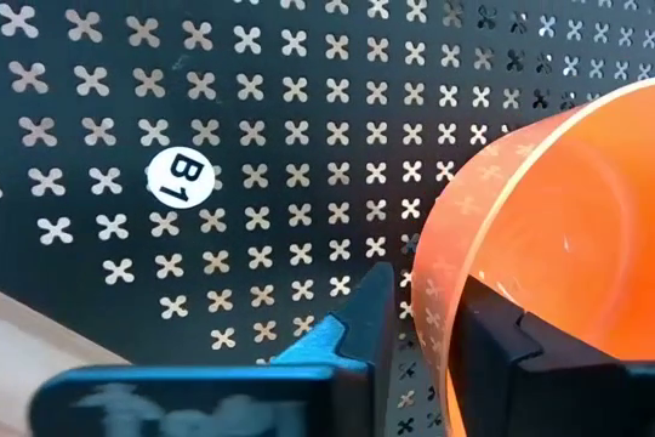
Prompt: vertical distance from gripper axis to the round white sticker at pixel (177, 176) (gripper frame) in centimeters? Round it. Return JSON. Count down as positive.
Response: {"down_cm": -3}

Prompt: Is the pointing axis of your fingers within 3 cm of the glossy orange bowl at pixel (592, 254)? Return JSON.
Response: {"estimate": false}

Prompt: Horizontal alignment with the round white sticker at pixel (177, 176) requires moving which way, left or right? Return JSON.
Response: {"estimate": "left"}

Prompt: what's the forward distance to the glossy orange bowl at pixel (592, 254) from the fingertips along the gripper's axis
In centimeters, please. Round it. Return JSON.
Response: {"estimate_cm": 3}

